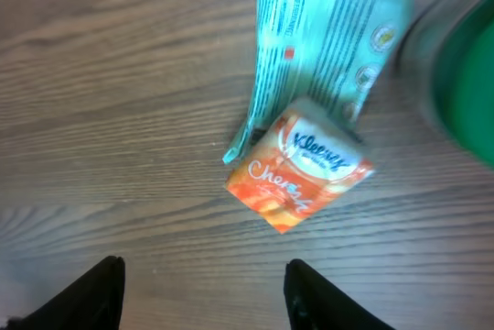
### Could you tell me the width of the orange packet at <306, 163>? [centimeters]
5.1

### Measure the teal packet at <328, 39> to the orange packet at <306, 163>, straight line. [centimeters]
6.4

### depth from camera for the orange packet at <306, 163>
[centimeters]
15.4

